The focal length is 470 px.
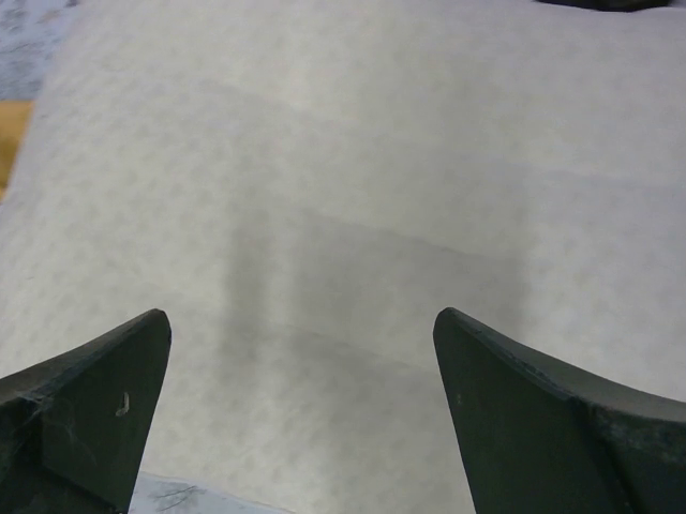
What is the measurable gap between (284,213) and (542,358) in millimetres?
163

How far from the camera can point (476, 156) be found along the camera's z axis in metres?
0.256

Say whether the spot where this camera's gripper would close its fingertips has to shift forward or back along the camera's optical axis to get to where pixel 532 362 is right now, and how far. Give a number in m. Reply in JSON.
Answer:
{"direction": "back", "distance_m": 0.049}

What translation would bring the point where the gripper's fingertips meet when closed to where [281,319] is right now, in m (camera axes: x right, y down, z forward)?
(-0.018, 0.013, 0.082)

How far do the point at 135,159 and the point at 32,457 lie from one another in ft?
0.670

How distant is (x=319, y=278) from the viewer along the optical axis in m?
0.233

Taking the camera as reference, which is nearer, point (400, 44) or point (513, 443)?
point (513, 443)

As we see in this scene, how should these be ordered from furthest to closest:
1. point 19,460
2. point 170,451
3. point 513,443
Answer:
point 170,451 → point 513,443 → point 19,460

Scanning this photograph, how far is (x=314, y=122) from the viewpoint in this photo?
0.838 ft

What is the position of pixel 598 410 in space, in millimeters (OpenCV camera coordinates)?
(38, 23, 71)

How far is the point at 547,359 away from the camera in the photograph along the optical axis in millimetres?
102

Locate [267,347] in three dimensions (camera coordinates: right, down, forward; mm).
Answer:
(-38, 45, 228)

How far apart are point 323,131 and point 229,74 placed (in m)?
0.064

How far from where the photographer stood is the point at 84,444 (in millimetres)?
88

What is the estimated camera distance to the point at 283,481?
21.2 centimetres

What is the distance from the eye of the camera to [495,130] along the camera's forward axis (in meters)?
0.260

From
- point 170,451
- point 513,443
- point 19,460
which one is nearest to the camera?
point 19,460

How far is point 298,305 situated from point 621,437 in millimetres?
177

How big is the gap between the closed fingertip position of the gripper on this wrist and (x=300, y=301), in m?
0.083

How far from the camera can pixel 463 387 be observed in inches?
4.94

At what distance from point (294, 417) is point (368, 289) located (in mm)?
72

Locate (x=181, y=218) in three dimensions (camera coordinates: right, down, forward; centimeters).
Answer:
(-8.4, -2.0, 23.5)

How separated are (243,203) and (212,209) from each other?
0.016 m

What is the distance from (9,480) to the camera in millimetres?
65

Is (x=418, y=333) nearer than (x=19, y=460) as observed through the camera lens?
No

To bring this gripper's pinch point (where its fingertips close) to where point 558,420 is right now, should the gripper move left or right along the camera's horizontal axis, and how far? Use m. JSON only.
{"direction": "right", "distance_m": 0.049}
